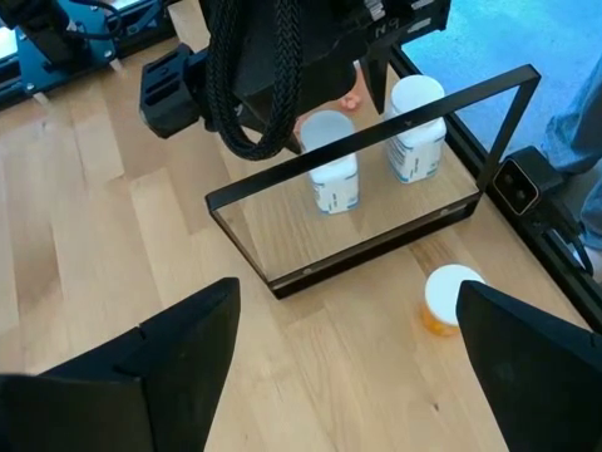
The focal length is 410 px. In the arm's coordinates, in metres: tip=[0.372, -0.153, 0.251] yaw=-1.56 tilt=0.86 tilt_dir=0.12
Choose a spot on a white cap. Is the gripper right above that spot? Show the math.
White cap: at (442, 289)
Going straight down, the gripper lands at: (367, 403)
Gap right in the image ≈ 0.060 m
Gap up in the image ≈ 0.070 m
Image right, in the arm's axes = (cos(yaw), sin(yaw)) = (cos(-1.56), sin(-1.56)) = (0.011, -1.000)
Image up, in the arm's axes = (-sin(yaw), cos(yaw)) = (1.000, 0.011)
Move = gap right × image right + gap up × image up = 0.060 × (0.011, -1.000) + 0.070 × (1.000, 0.011) = (0.071, -0.059) m
Goal = tip + move = (0.372, -0.153) + (0.071, -0.059) = (0.443, -0.212) m
Distance to move = √(0.071² + (-0.059)²) = 0.092 m
Lined up (within 0.02 m)? 0.092 ≥ 0.02, so no
